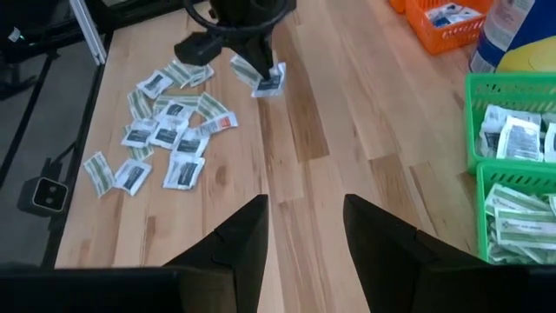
The green bin at (522, 91) is offset from the orange bin at (445, 38), in the camera's directions, by 48 mm right, 89 mm down and 69 mm back.
Compared with the green bin at (522, 91), the white packet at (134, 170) sits to the left in the photo.
In this shot, the vertical image direction of the orange bin at (445, 38) with respect to the white packet is up.
